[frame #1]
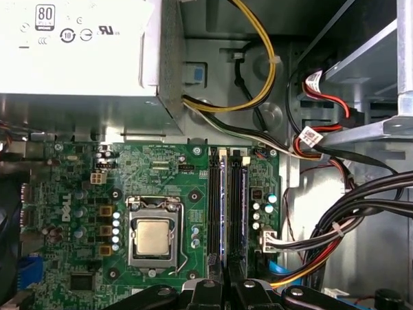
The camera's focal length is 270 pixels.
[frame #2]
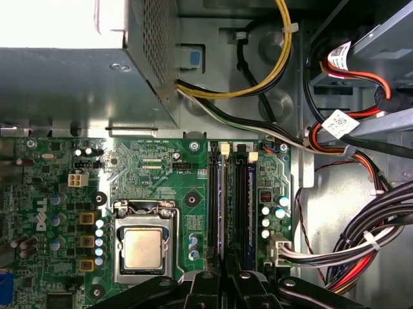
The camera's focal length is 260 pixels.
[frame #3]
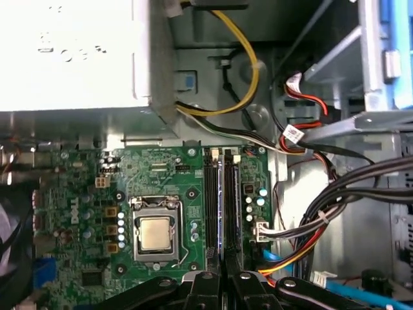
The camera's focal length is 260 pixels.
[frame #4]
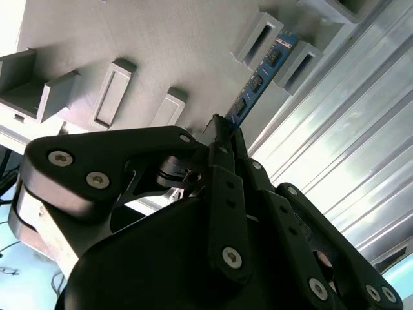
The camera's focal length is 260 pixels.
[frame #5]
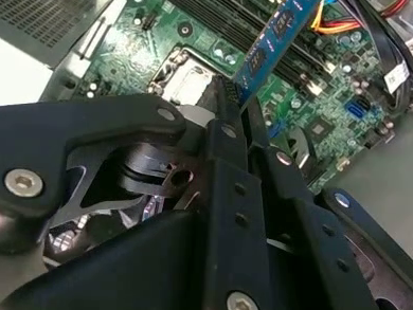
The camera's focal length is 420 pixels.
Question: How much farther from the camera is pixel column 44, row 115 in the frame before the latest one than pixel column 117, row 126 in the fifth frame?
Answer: 8.7 cm

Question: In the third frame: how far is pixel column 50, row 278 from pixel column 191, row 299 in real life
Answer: 23.8 cm

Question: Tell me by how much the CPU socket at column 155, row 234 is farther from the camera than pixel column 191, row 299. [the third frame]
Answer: 17.2 cm

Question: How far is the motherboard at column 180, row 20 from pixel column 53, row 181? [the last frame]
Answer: 27.0 cm

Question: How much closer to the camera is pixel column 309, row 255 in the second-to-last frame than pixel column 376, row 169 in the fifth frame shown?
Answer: 28.1 cm

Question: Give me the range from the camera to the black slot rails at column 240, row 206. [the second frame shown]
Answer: 19.7 cm

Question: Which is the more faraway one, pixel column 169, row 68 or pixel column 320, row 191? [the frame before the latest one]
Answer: Pixel column 320, row 191

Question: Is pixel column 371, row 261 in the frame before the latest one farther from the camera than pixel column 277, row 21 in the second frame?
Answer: Yes

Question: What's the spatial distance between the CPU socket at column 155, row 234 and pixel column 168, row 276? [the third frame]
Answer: 4.6 cm

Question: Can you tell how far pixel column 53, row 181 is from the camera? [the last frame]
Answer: 7.7 cm

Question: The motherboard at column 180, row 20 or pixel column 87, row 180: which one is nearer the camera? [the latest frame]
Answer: Pixel column 87, row 180

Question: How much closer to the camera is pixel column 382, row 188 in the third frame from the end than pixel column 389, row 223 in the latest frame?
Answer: 14.0 cm

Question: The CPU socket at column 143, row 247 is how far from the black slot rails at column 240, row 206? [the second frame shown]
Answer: 8.2 cm

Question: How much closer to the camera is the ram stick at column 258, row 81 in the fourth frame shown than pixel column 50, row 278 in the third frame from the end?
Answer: 10.6 cm

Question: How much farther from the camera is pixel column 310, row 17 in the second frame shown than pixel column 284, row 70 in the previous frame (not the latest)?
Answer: 3.2 cm

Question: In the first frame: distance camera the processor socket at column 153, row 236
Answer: 25.1 cm

